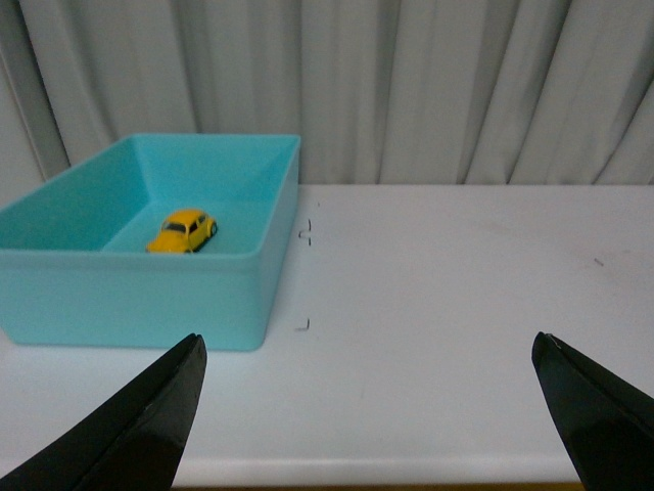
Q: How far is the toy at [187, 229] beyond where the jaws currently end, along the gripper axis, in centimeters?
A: 34.1 cm
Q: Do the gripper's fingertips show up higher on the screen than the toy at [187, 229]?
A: no
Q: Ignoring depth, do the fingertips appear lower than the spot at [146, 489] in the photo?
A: no
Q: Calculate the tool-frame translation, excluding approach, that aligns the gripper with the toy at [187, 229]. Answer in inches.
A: left: 6.6 in / down: 5.6 in
